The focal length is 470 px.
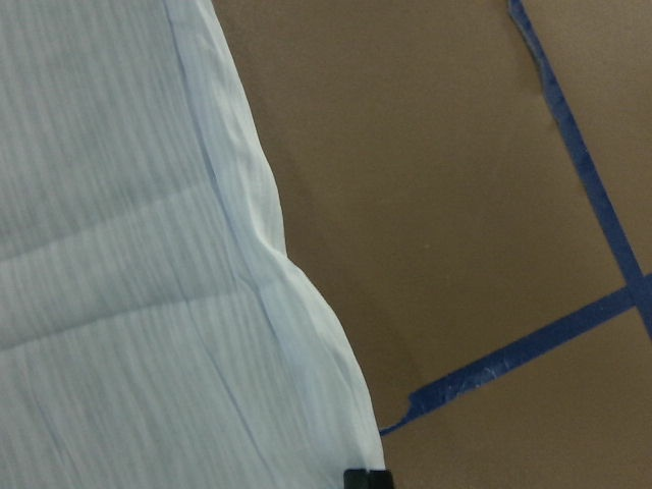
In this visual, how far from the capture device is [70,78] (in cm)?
18.1

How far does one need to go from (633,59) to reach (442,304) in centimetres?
15.8

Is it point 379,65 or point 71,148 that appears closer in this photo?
point 71,148

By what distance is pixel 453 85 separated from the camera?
8.31 inches

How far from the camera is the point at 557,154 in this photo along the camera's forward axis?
216mm

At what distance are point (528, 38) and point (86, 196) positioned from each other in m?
0.21

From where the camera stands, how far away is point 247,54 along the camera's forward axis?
0.20m

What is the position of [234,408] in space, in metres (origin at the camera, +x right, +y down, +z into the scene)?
(-0.034, 0.060, 0.172)

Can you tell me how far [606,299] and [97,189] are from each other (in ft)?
0.72

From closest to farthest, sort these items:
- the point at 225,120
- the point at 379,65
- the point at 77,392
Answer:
the point at 77,392 → the point at 225,120 → the point at 379,65

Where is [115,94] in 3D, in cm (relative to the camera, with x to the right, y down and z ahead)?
(-8.2, -5.8, 18.3)

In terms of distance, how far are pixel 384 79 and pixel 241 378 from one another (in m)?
0.14

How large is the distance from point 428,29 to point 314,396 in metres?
0.17

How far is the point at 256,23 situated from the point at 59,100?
3.29 inches

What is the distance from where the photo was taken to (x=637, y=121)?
225 millimetres

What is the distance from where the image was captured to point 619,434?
0.20 m

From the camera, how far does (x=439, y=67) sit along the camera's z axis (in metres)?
0.21

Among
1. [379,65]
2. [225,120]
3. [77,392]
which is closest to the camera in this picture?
[77,392]

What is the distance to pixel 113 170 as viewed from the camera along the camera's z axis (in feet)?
0.59

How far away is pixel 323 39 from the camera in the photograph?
0.20 meters

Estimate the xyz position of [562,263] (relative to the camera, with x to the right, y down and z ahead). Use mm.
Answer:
(104, 9, 209)

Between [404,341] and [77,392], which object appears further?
[404,341]

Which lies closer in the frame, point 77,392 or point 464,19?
point 77,392
